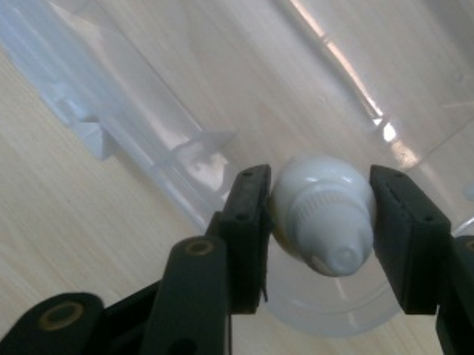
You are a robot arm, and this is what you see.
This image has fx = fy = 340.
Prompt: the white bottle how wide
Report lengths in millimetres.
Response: 26 millimetres

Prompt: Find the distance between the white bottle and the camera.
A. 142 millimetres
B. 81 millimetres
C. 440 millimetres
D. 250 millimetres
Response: B

